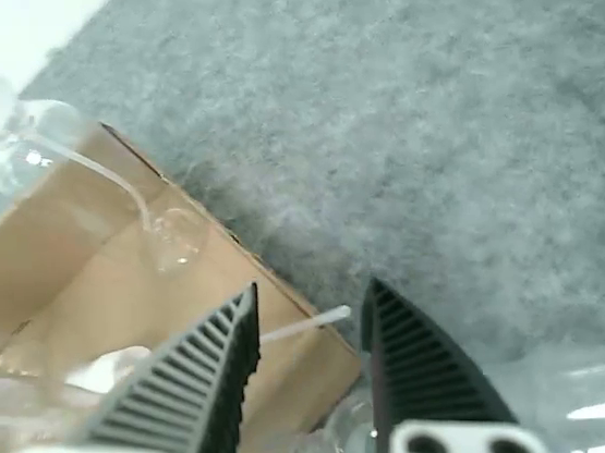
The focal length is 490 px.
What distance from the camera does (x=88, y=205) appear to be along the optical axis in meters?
0.24

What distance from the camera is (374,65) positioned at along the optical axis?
0.733 feet

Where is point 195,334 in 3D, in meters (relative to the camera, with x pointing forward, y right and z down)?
(0.108, -0.023, 0.024)

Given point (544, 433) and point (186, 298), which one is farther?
point (186, 298)

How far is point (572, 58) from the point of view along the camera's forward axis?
19.4cm

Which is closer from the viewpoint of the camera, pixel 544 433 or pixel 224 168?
pixel 544 433

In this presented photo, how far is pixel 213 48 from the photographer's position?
0.853 ft

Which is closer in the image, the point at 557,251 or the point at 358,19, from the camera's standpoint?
the point at 557,251

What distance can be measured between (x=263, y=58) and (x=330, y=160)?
0.234 ft

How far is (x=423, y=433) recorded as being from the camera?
0.247 ft

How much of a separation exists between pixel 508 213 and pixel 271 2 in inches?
6.43

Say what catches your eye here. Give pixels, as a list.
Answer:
- thin white tube [309,326]

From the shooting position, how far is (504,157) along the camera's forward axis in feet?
0.62

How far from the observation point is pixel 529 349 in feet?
0.54

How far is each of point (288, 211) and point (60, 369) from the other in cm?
13.1

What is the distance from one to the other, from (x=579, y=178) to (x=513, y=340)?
64 millimetres

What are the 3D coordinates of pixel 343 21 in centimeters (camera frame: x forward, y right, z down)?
(23.7, 2.0, -9.9)

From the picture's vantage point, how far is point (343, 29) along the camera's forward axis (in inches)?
9.27
